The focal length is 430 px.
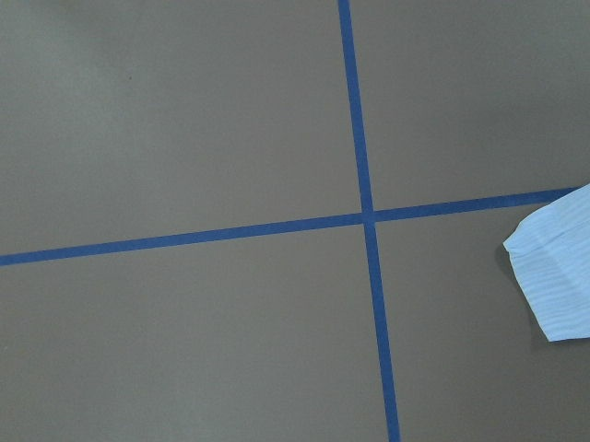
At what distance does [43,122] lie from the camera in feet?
1.403

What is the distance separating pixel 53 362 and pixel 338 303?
283mm

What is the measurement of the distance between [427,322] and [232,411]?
0.192 metres

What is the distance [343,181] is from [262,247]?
0.311 ft

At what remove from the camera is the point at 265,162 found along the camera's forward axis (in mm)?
396

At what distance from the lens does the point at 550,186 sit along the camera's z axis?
36.2cm

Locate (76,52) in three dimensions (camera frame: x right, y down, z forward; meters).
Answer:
(-0.219, -0.170, 0.426)

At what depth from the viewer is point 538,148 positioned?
0.364 meters

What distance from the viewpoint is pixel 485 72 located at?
0.373 m

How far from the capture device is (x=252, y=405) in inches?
15.25

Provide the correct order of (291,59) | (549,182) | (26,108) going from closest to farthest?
(549,182)
(291,59)
(26,108)

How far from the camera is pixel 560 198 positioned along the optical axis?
35.7 centimetres

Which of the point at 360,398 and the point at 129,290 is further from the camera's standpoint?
the point at 129,290

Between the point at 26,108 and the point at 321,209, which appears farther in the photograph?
the point at 26,108

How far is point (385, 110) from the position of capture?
0.383 metres

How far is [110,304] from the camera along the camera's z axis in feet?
1.345

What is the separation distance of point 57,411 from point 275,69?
0.388 m

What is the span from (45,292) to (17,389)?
101 mm

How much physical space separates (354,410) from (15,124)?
43.0 centimetres

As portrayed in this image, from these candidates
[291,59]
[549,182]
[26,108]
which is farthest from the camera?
[26,108]

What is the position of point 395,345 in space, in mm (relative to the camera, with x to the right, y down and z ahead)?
(87, 106, 373)

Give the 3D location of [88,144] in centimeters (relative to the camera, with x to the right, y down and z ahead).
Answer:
(-20.3, -7.8, 42.0)

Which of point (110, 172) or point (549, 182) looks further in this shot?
point (110, 172)
